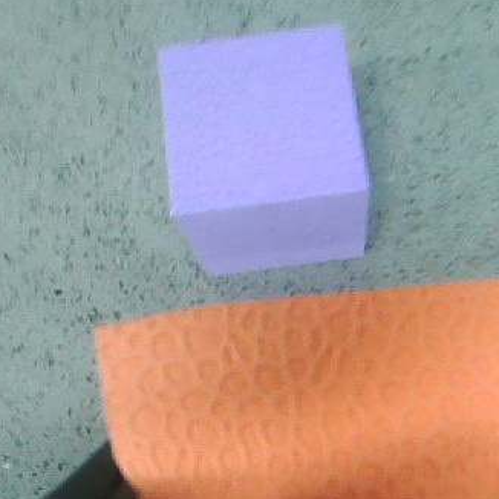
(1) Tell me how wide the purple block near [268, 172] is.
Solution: I'd estimate 59 millimeters.
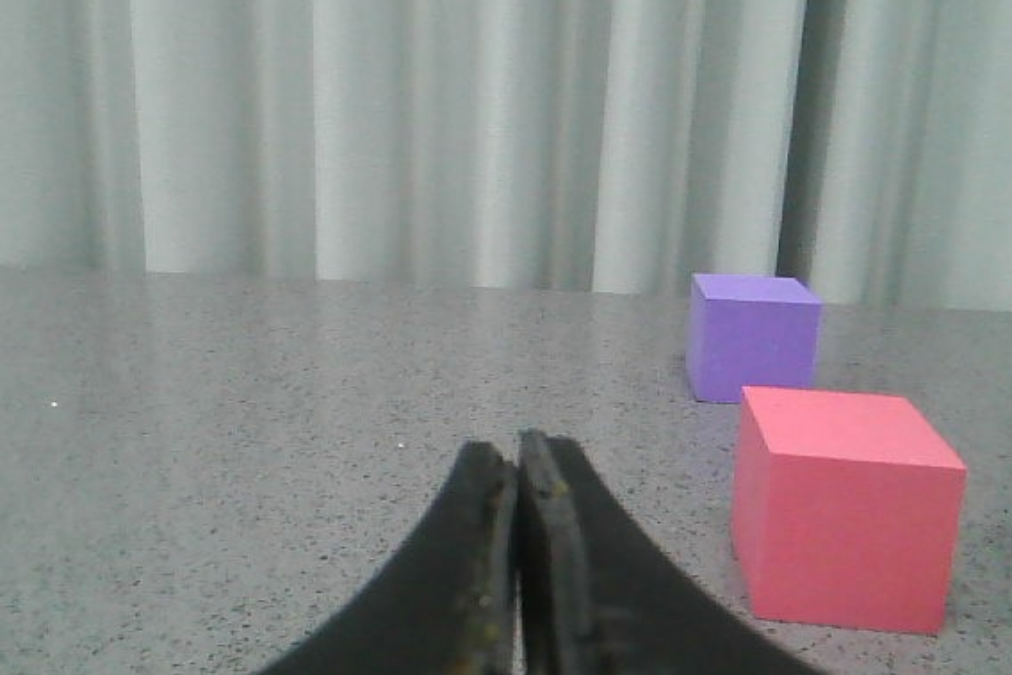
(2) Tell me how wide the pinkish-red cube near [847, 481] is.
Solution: I'd estimate 75 millimeters.
